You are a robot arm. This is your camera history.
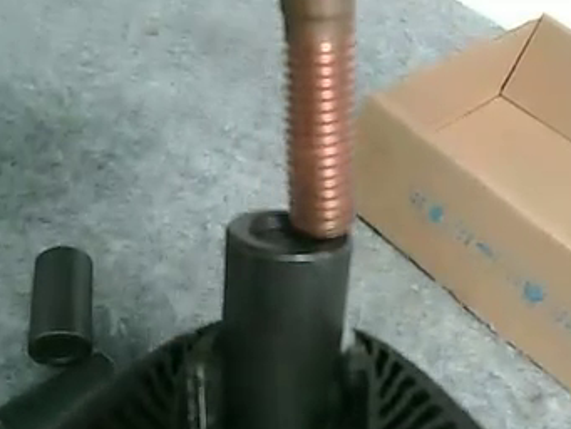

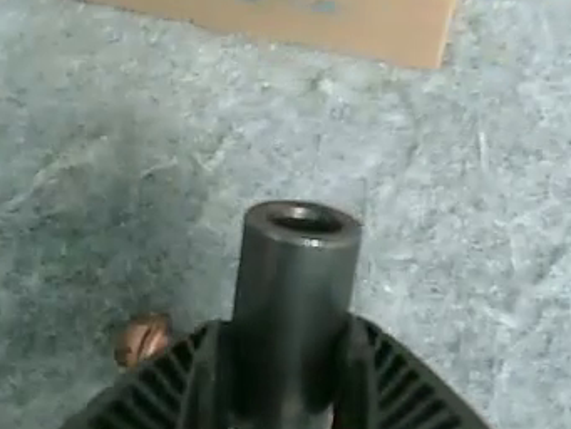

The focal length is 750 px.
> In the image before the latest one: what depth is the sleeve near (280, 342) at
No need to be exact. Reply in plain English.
Roughly 0.11 metres.
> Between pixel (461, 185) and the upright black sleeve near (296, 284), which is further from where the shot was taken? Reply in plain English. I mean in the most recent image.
Pixel (461, 185) is further away.
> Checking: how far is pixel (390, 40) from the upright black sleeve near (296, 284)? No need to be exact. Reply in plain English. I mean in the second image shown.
Estimated: 0.14 metres.
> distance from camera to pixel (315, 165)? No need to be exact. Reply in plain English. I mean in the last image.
That's 0.24 metres.
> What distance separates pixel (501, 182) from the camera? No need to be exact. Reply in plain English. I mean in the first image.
I'd estimate 0.35 metres.
